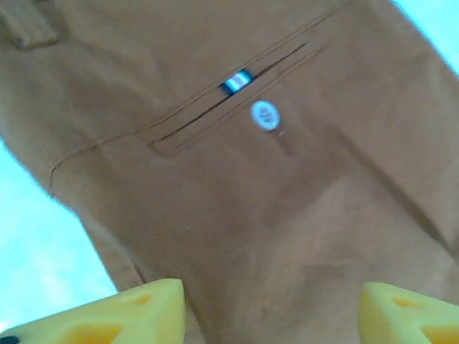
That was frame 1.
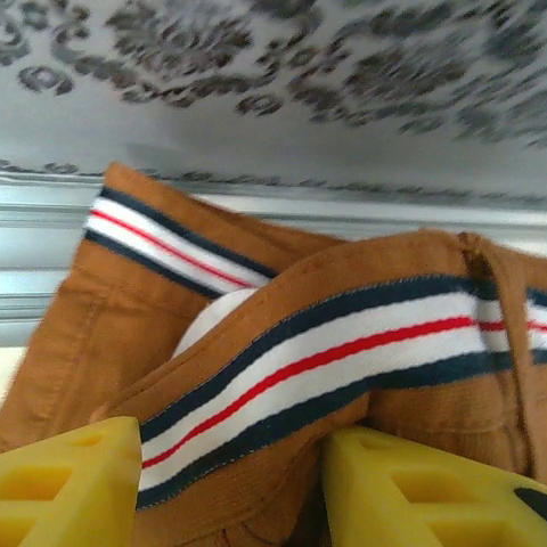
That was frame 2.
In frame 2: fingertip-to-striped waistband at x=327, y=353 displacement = right: 1.8 centimetres, up: 2.1 centimetres and forward: 0.2 centimetres
